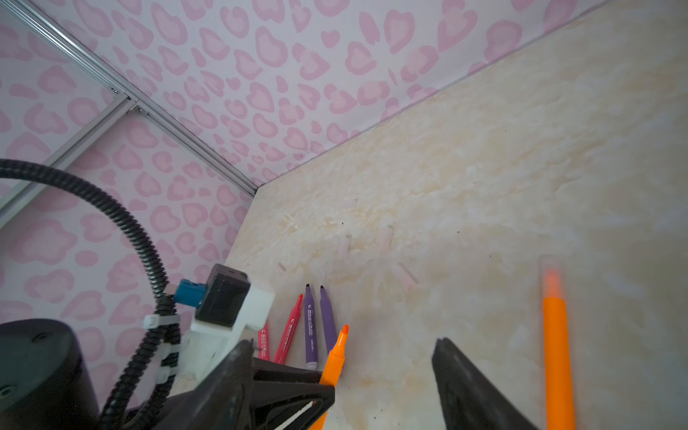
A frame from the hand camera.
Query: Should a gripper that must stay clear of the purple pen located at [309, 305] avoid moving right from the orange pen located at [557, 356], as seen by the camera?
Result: No
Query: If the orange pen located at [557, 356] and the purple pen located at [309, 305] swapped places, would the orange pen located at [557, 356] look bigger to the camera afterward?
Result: No
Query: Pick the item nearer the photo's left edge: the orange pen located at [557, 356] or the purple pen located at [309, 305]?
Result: The purple pen
